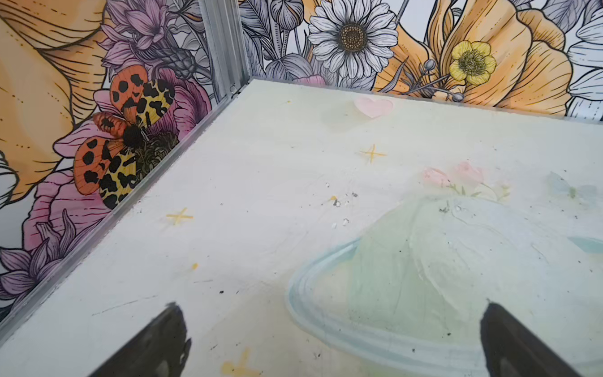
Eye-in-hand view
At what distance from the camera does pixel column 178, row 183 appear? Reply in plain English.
Depth: 312 mm.

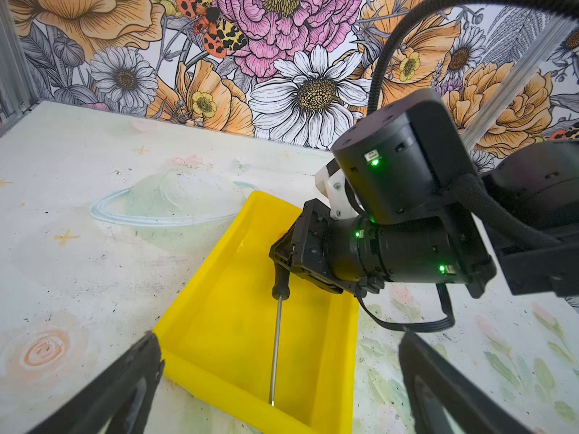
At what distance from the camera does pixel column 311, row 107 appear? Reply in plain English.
Depth: 651 mm.

